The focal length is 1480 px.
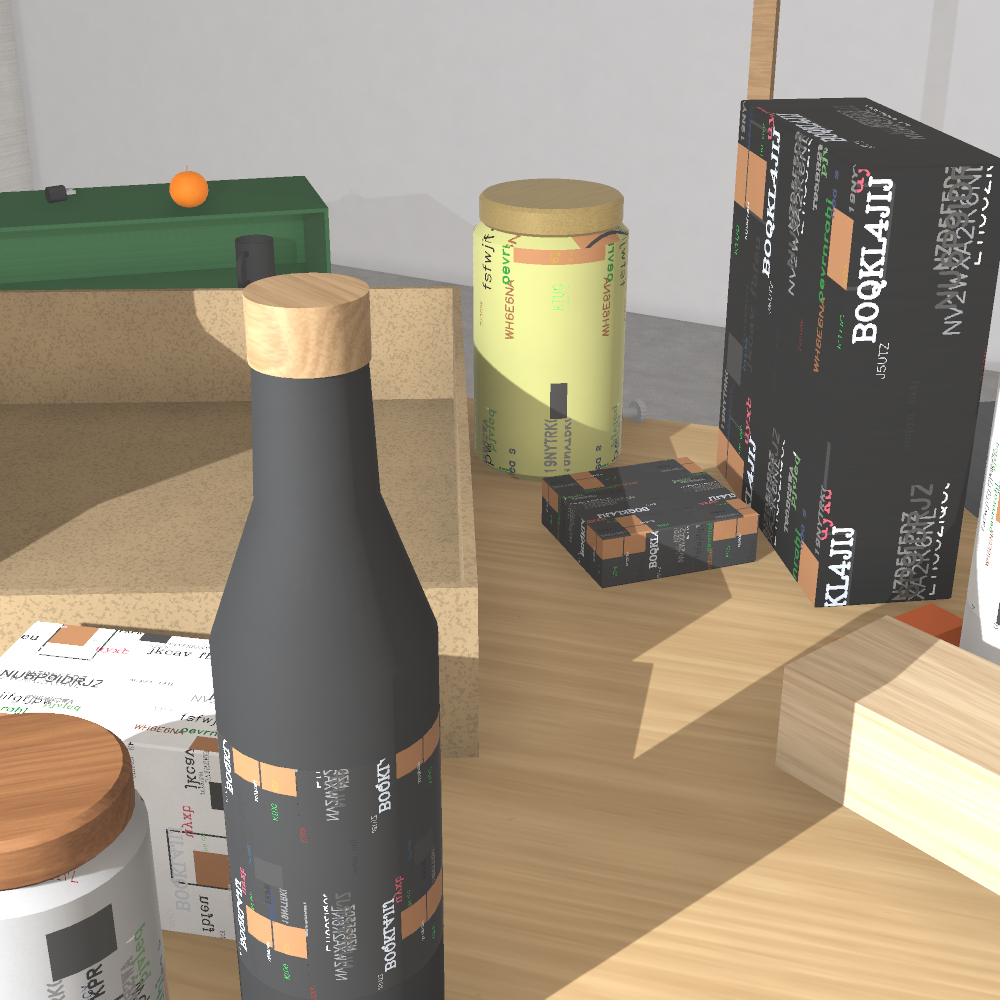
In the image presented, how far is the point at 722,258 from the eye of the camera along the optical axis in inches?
160.10

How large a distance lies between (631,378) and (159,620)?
3253 mm

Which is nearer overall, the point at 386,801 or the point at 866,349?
the point at 386,801

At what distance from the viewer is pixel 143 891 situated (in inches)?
15.65

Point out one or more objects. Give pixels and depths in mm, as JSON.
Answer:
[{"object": "jar", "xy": [549, 326], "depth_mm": 781}, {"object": "bottle", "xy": [326, 679], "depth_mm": 363}]

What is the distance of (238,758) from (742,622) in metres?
0.347

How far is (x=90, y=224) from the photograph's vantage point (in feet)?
8.057

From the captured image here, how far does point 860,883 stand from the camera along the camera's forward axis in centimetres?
51.0

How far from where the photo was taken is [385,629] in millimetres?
368

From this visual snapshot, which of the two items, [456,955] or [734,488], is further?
[734,488]

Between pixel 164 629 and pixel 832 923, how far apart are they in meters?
0.260

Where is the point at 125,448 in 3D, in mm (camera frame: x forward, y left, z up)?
(861, 218, 30)

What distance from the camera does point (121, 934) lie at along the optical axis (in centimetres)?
39.0

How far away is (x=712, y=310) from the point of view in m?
4.138

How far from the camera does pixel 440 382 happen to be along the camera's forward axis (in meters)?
0.933

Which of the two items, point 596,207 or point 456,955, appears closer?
point 456,955

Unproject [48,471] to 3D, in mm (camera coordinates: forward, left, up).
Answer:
(830, 253, 16)

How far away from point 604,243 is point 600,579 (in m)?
0.184
